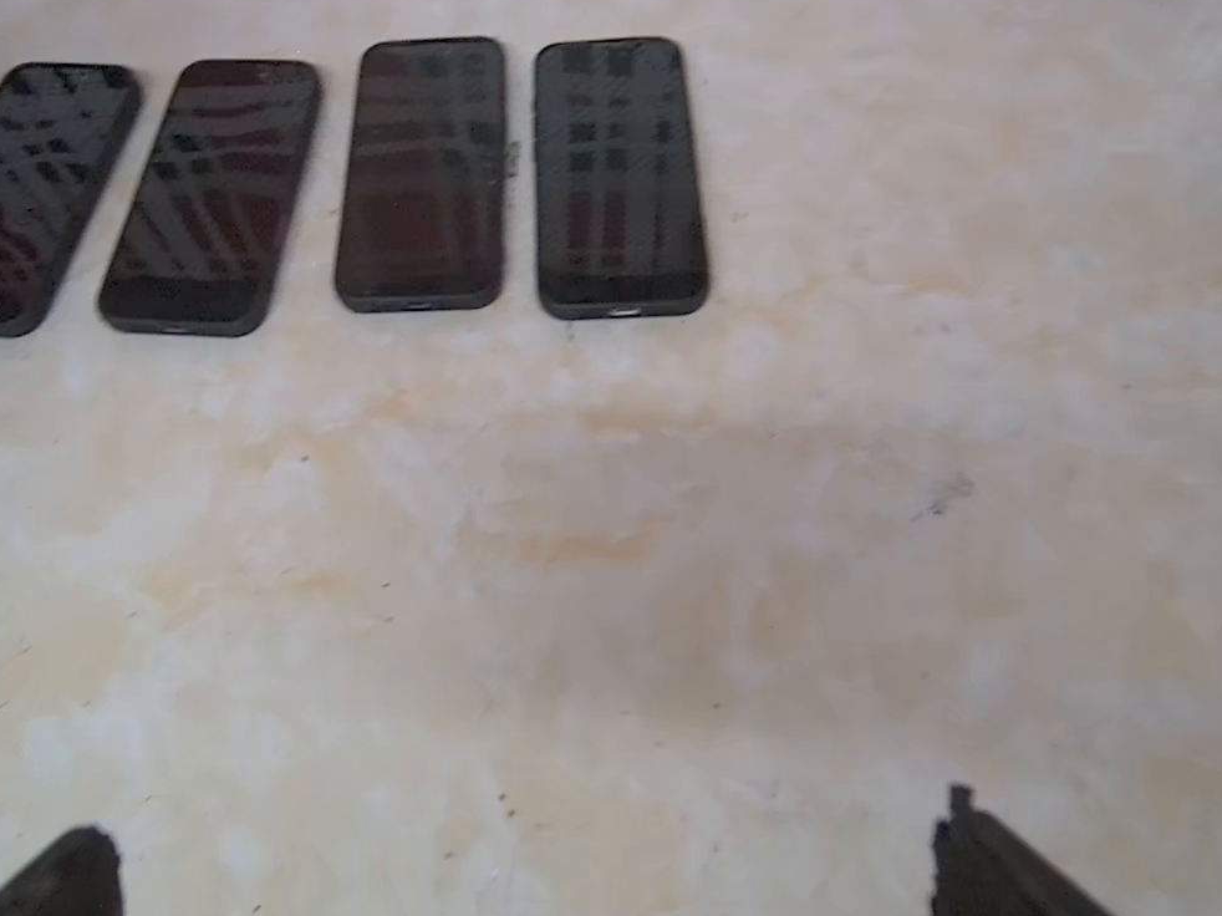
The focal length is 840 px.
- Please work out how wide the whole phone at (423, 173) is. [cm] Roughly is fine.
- about 7 cm
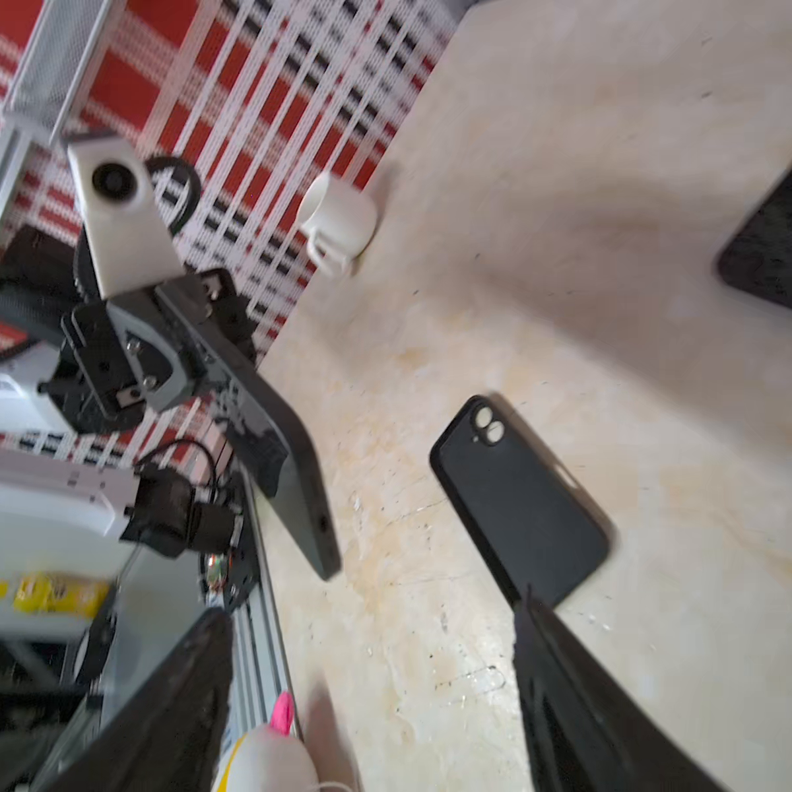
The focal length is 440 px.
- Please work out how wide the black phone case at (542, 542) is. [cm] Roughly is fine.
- about 8 cm
